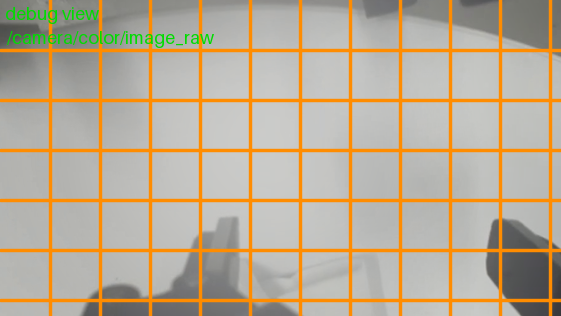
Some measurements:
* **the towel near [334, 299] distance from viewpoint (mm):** 266
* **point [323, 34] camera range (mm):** 232
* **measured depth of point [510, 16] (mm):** 876
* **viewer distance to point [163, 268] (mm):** 265
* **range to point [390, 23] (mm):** 233
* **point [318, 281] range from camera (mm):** 261
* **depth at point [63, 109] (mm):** 235
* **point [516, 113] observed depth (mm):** 251
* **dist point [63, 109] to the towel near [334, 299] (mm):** 183
